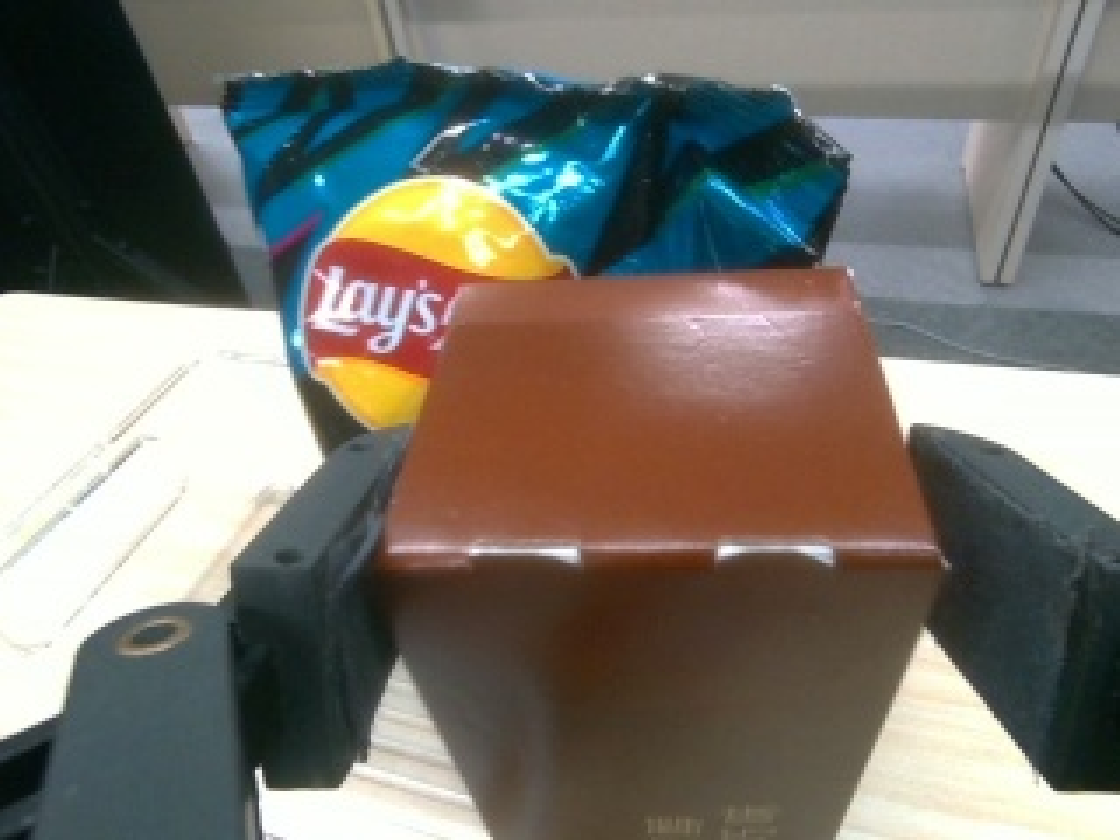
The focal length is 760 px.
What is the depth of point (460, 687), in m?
0.080
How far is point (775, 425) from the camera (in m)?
0.079
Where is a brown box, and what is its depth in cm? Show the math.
Position in the image: (659, 565)
Endpoints: (383, 554), (936, 554)
Span in the image = 936 − 383 = 553 px
True span ≈ 5.0 cm
Distance = focal length × true span ÷ span in the image = 760 × 5.0 ÷ 553 = 6.9 cm
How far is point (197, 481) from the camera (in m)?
0.362
